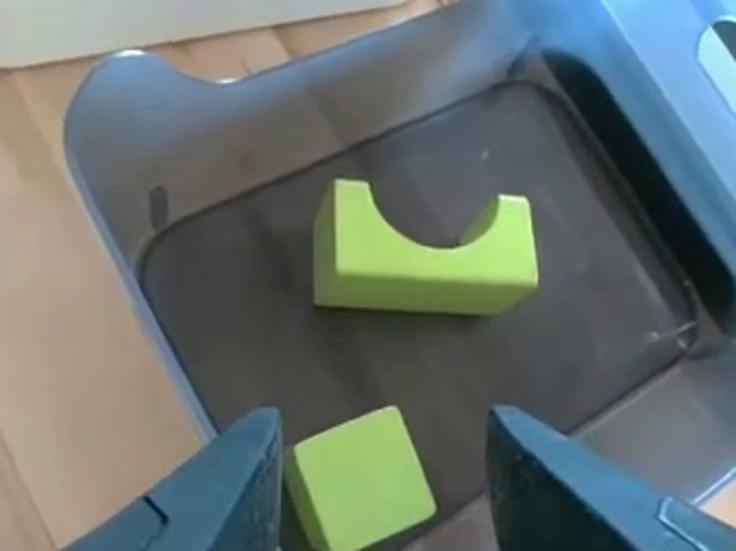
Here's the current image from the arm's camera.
To bring the arch to the grey bin seen at <639, 162>, should the robot move it toward the left or the right side of the image? Answer: Right
When the arch is moved to the grey bin seen at <639, 162>, is the motion up or down in the image? Answer: Up
Answer right or left: where is the grey bin seen at <639, 162> relative to the cube seen at <362, 482> in the photo? Answer: Right
To put the grey bin seen at <639, 162> at the cube seen at <362, 482>, which way in the frame must it move? Answer with up or down. Answer: Down
